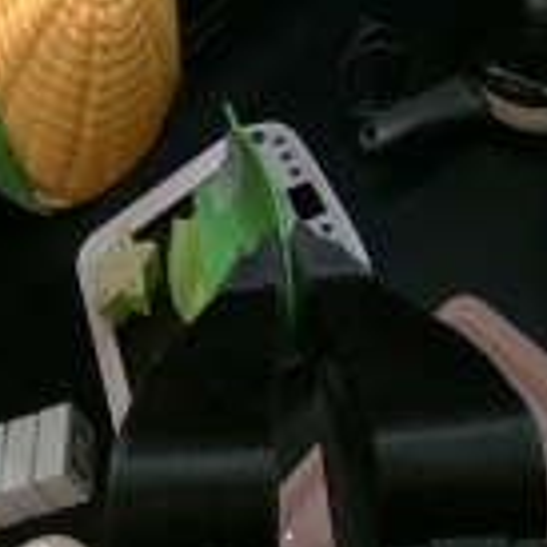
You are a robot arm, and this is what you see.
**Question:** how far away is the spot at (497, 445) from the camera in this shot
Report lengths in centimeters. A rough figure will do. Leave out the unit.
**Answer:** 7

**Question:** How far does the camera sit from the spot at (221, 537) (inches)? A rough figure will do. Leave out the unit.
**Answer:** 3

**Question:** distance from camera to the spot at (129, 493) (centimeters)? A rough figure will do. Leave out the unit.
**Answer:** 7

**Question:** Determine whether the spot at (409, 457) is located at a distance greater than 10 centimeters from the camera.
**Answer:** No.

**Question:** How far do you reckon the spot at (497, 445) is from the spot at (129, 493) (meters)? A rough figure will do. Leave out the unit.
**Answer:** 0.04

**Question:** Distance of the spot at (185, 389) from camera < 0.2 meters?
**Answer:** Yes.

